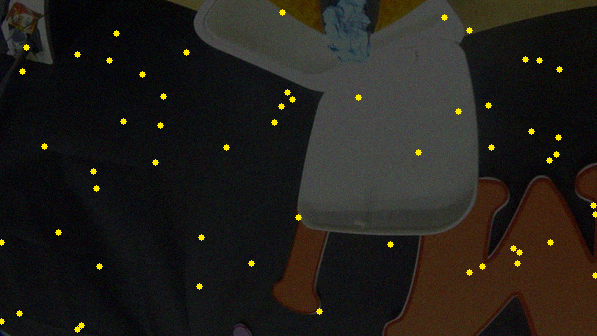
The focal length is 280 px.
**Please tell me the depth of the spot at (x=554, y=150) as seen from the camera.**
23.8 cm.

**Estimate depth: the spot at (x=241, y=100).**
78.8 cm.

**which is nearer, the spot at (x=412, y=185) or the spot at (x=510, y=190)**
The spot at (x=412, y=185).

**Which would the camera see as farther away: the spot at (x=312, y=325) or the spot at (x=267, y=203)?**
The spot at (x=267, y=203).

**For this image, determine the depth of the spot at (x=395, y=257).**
38.9 cm.

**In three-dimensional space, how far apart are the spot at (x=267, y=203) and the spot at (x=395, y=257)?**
39.9 cm.

